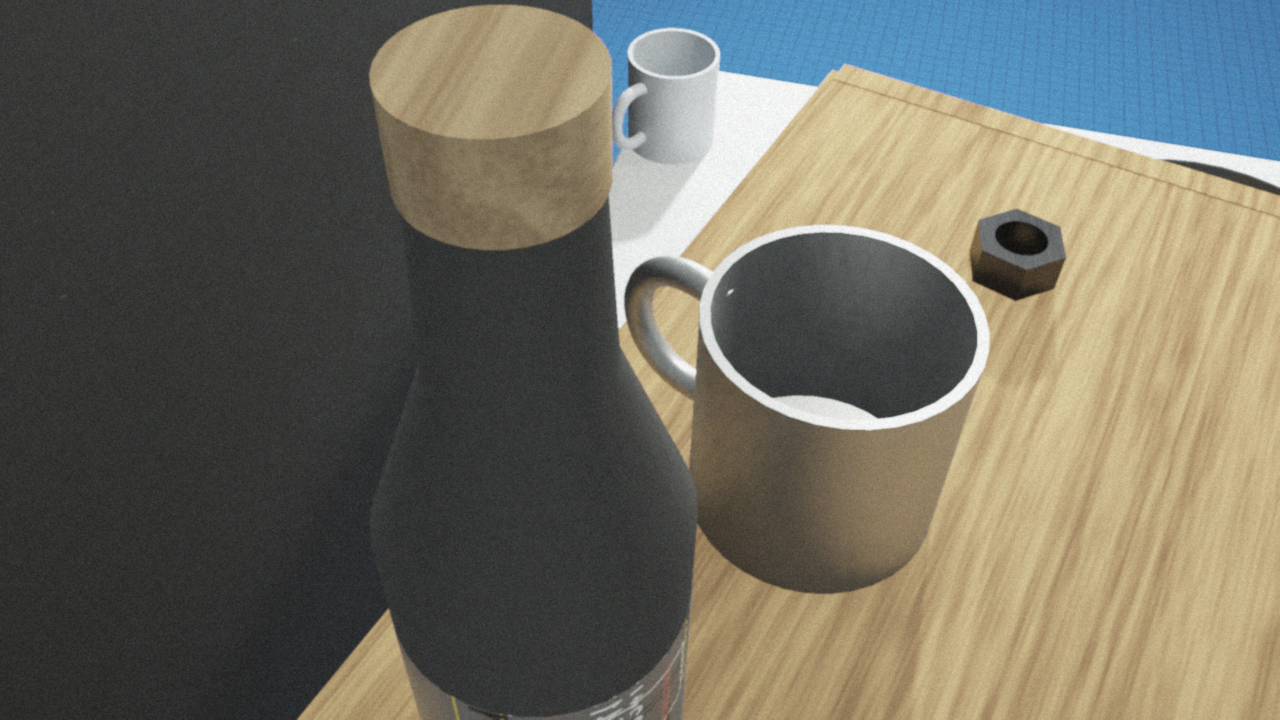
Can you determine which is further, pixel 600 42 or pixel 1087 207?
pixel 1087 207

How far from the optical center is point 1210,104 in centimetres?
218.7

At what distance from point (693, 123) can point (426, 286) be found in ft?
2.774

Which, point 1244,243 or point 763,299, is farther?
point 1244,243

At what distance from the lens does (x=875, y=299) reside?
1.203 ft

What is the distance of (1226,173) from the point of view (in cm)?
93.1

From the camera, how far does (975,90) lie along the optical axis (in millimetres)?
2212

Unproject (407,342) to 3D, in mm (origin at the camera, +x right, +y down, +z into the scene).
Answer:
(-167, -13, 819)

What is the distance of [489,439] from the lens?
171mm

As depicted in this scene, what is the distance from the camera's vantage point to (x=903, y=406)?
386 millimetres

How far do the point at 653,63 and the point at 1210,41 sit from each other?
180.7 centimetres

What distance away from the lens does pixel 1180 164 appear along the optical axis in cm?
93.8

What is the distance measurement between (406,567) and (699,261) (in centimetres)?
28.8

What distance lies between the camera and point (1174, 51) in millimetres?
2314

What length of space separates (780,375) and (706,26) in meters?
2.084

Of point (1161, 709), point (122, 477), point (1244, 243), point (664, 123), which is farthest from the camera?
point (664, 123)

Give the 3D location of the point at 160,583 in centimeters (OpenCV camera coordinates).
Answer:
(-23.9, 11.1, 56.9)
